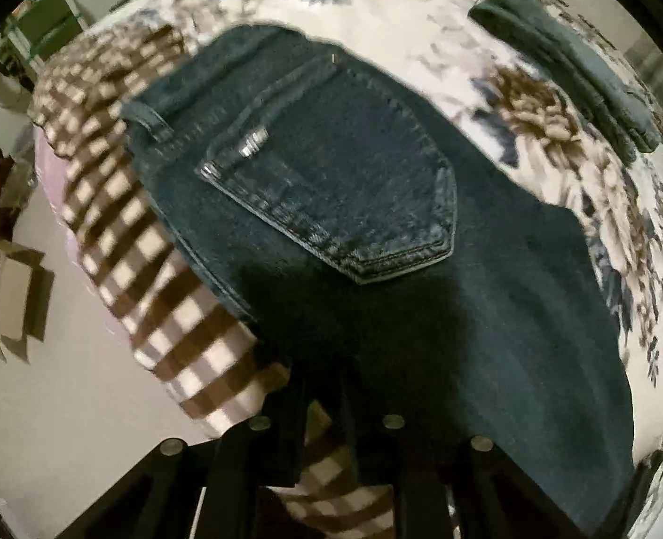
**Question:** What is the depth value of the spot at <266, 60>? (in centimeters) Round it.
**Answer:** 16 centimeters.

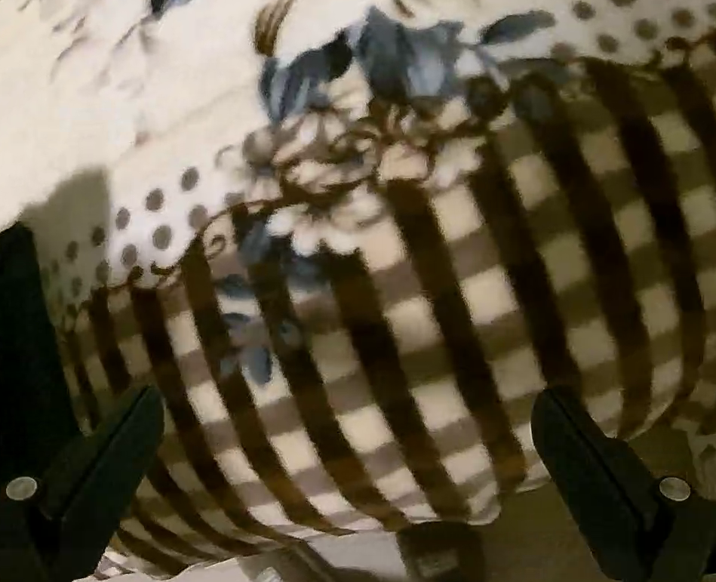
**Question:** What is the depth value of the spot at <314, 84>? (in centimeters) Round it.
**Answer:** 21 centimeters.

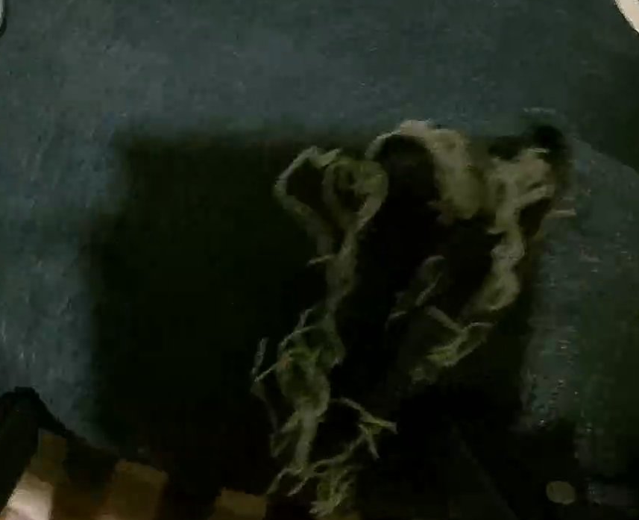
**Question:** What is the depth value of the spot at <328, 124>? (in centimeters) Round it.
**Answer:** 11 centimeters.

